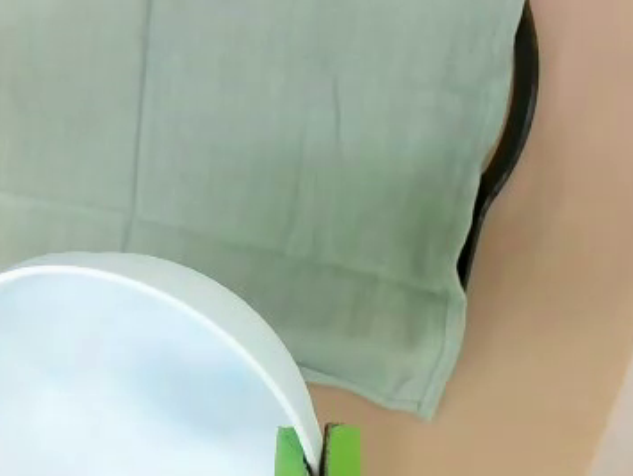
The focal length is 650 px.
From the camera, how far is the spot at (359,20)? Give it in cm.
Estimated at 33.1 cm.
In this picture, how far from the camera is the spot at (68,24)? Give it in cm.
The camera is 35.3 cm from the spot at (68,24).
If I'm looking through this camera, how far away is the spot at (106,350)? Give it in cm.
16.1 cm.
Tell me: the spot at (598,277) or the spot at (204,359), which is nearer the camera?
The spot at (204,359) is closer to the camera.
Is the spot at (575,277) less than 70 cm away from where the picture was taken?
Yes
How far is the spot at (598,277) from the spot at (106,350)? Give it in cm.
29.2 cm or so.
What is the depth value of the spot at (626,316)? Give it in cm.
Depth: 35.7 cm.
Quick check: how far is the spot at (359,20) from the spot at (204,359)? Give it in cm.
Just about 23.0 cm.
